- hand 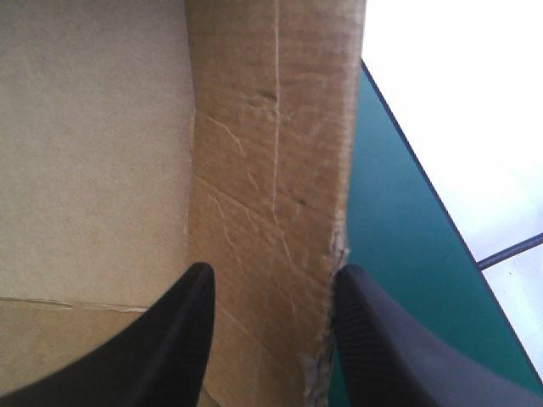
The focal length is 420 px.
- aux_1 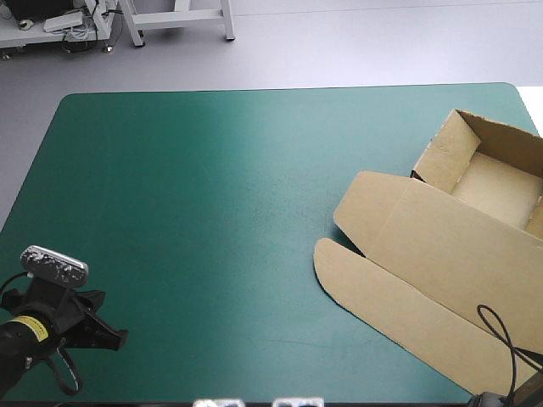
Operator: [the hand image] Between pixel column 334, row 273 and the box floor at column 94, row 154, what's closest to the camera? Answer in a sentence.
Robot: Of pixel column 334, row 273 and the box floor at column 94, row 154, the camera is closer to pixel column 334, row 273.
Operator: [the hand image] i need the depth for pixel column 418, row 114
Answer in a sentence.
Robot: Measured from the camera, pixel column 418, row 114 is 239 mm away.
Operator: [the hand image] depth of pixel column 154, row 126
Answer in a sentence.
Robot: Relative to the camera, pixel column 154, row 126 sits at a depth of 228 mm.
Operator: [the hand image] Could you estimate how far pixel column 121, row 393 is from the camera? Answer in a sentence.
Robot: Along the camera's viewing axis, pixel column 121, row 393 is 61 mm out.
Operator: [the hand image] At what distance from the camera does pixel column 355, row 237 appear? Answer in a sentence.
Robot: In camera coordinates, pixel column 355, row 237 has a depth of 245 mm.
